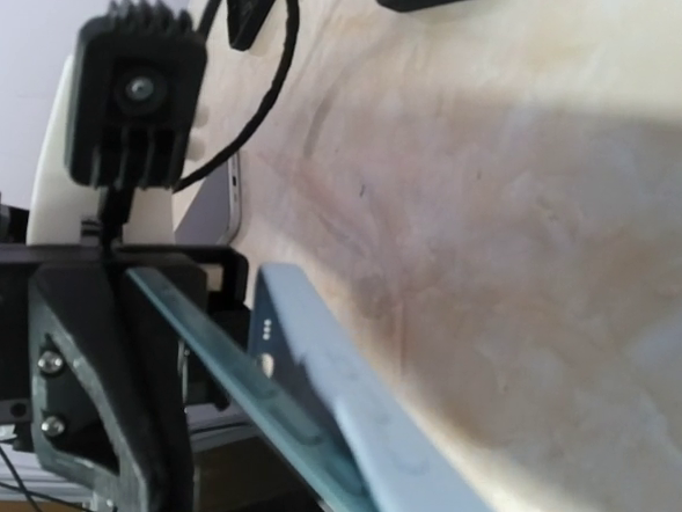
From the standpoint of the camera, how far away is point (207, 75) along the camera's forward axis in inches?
21.05

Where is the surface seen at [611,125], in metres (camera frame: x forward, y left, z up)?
(0.142, -0.070, 0.034)

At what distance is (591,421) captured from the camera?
0.446 ft

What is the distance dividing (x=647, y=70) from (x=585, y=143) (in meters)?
0.025

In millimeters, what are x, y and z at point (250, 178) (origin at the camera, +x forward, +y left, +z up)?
(381, 59, 50)

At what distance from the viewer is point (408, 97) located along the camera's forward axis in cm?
22.9

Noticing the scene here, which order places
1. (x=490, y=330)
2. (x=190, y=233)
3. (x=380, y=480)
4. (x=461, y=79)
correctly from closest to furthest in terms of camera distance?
1. (x=380, y=480)
2. (x=490, y=330)
3. (x=461, y=79)
4. (x=190, y=233)

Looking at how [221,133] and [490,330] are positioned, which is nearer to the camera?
[490,330]

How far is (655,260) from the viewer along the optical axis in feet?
0.417

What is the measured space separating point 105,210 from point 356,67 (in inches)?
5.62

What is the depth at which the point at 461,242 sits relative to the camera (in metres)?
0.189

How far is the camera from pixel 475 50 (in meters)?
0.195

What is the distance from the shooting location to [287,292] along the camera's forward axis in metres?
0.138

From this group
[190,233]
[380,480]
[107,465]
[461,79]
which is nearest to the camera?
[380,480]

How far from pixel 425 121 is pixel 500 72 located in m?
0.040

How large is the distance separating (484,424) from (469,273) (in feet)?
0.154

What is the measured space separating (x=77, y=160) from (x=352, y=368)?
10.9cm

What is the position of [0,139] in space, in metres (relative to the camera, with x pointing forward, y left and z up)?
(0.689, 0.438, 0.150)

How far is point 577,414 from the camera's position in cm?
14.0

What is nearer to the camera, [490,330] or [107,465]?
[107,465]

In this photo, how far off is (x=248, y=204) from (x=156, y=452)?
267 millimetres

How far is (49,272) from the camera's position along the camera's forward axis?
0.514 ft

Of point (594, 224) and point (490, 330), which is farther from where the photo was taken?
point (490, 330)
